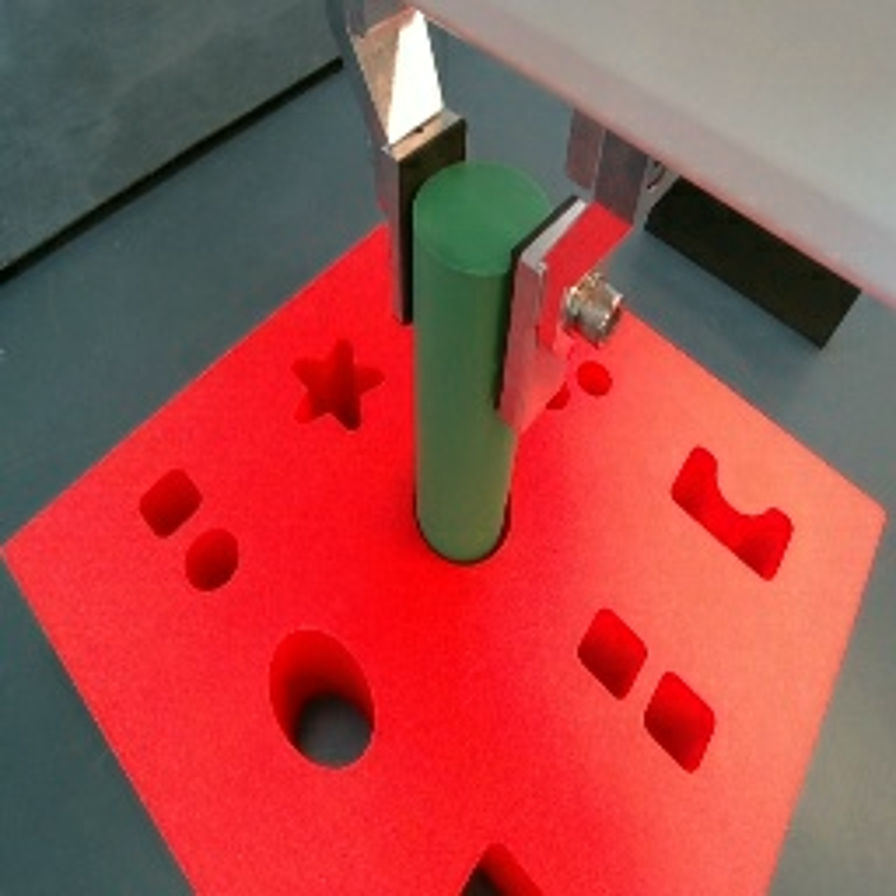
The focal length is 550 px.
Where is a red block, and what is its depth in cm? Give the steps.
Position in the image: (631, 694)
Opposite edges: (74, 490), (815, 737)
Span in pixels = sqrt((815 - 74)^2 + (737 - 490)^2) = 781 px
True span ≈ 25.2 cm
Depth = focal length * true span / span in pixels = 550 * 25.2 / 781 = 17.7 cm
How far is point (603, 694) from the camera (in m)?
0.17
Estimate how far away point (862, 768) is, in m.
0.21
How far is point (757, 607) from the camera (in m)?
0.18
